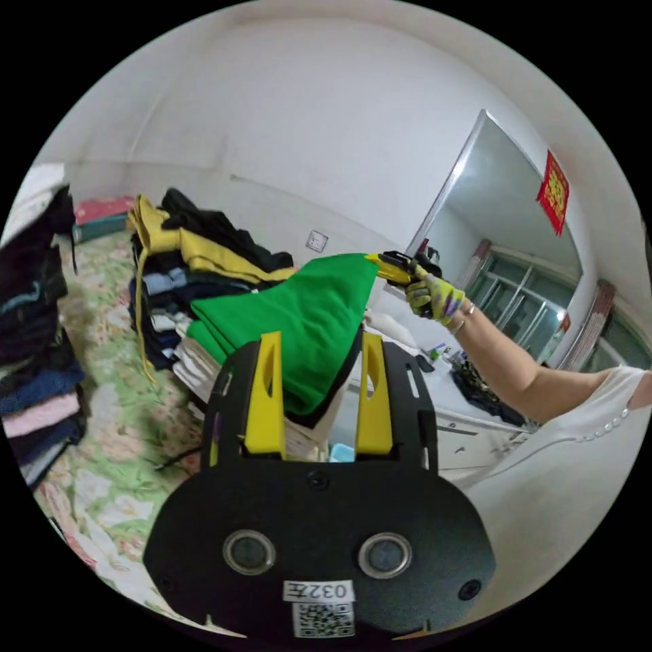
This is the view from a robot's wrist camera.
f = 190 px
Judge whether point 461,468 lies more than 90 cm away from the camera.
Yes.

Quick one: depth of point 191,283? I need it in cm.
Roughly 26.6 cm.

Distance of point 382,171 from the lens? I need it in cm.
Looks like 73.5 cm.

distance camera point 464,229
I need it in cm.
302.8 cm from the camera.

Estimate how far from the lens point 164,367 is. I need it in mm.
Looks like 323 mm.

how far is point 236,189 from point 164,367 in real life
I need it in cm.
Roughly 98.8 cm.

